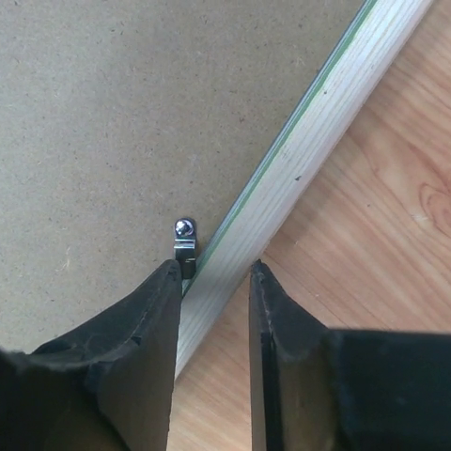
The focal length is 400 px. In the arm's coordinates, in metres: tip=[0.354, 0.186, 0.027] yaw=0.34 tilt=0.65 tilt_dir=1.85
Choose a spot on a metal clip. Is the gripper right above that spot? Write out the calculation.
Metal clip: at (184, 225)
Going straight down, the gripper lands at: (210, 271)
Gap right in the picture ≈ -0.009 m
Gap up in the picture ≈ 0.016 m
Picture right, in the arm's axes = (cos(yaw), sin(yaw)) = (cos(0.34), sin(0.34)) = (0.943, 0.333)
Picture up, in the arm's axes = (-sin(yaw), cos(yaw)) = (-0.333, 0.943)
Move = gap right × picture right + gap up × picture up = -0.009 × (0.943, 0.333) + 0.016 × (-0.333, 0.943) = (-0.014, 0.012) m
New position = tip + move = (0.354, 0.186) + (-0.014, 0.012) = (0.340, 0.198) m
Distance to move = √((-0.014)² + 0.012²) = 0.018 m
Lined up (within 0.02 m)? 0.018 < 0.02, so yes
